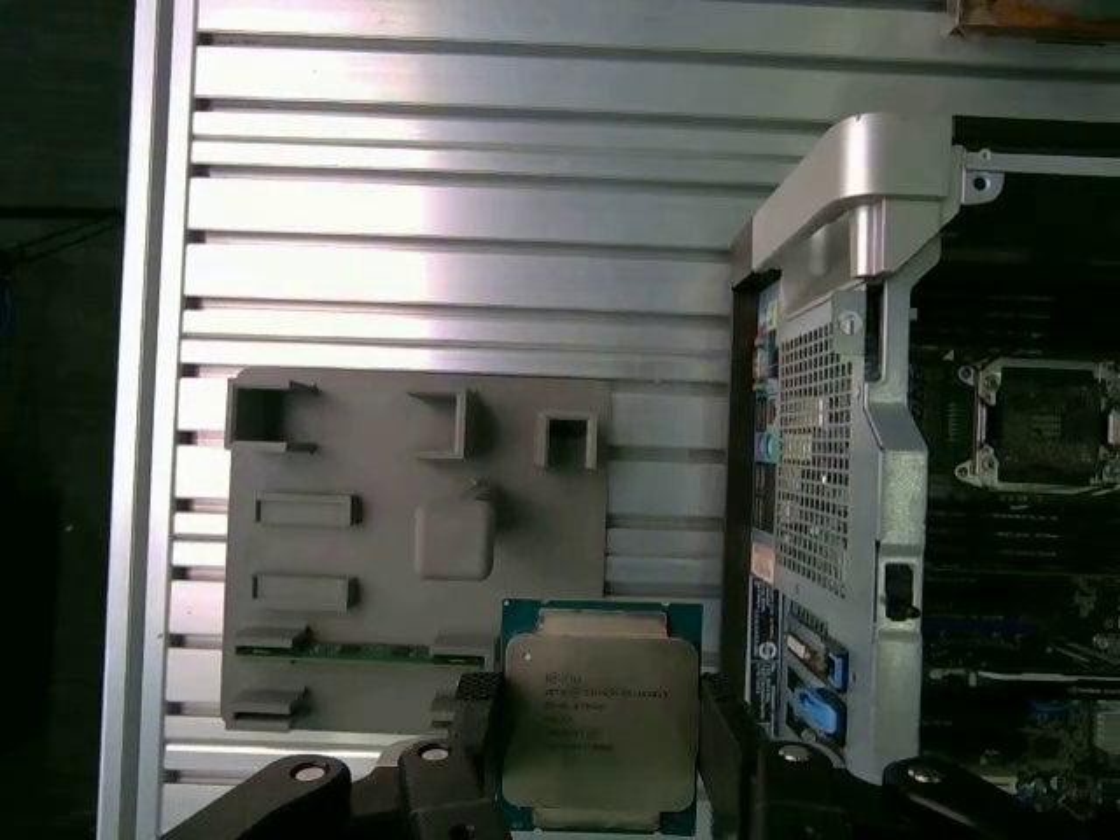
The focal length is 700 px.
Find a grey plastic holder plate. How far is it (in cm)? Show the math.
Position in the image: (324, 508)
Endpoints: (228, 546), (602, 558)
Span in the image = √((602 − 228)² + (558 − 546)²) = 374 px
Actual span ≈ 21.6 cm
Distance = focal length × actual span ÷ span in the image = 700 × 21.6 ÷ 374 = 40.4 cm
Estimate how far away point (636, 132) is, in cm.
41.3
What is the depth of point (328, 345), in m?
0.410
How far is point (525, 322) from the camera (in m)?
0.411
